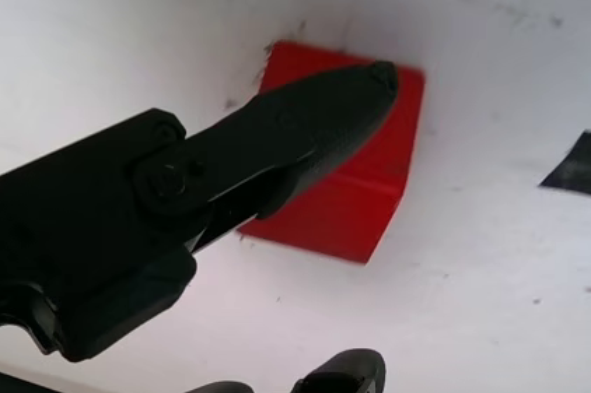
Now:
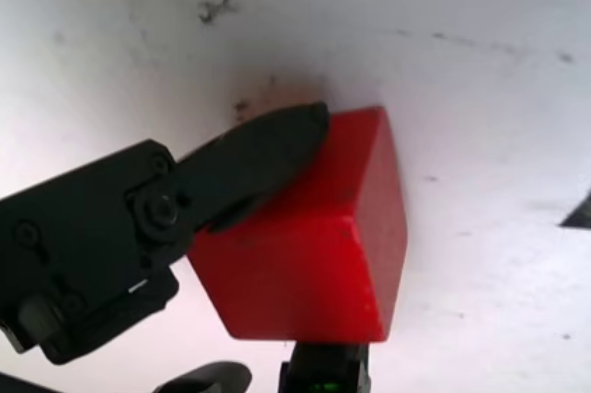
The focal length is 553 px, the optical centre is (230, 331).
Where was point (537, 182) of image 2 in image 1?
[523, 141]
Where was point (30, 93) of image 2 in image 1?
[77, 20]
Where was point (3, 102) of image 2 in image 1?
[49, 28]
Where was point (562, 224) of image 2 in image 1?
[542, 184]
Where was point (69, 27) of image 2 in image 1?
out of view
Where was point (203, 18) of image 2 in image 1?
out of view
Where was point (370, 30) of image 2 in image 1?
out of view
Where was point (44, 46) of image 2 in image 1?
out of view
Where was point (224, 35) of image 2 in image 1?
out of view
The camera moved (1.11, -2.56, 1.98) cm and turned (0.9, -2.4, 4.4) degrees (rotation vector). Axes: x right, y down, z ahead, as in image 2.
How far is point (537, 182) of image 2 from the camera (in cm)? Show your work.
Same point in image 1: (523, 141)
Lens distortion: small
With the camera's turn undone = (523, 141) rotated by (-0.9, 2.4, -4.4) degrees = (536, 123)
Shift in y = 123 − 182 = -59 px
Pixels from centre = 123 − 331 = -208 px
Depth = (focal length × move down − pixels from centre × move ahead) ÷ shift = (553 × (-2.56) − (-208) × 1.98) ÷ (-59) = (-1415.68 − (-411.84)) ÷ (-59) = -1003.84 ÷ (-59) = 17.0 cm
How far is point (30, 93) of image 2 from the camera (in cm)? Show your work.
Same point in image 1: (77, 20)
Lens distortion: small
With the camera's turn undone = (77, 20) rotated by (-0.9, 2.4, -4.4) degrees = (80, 46)
Shift in x = 80 − 30 = 50 px
Pixels from centre = 80 − 230 = -150 px
Depth = (focal length × move right − pixels from centre × move ahead) ÷ shift = (553 × 1.11 − (-150) × 1.98) ÷ 50 = (613.83 − (-297)) ÷ 50 = 910.83 ÷ 50 = 18.2 cm
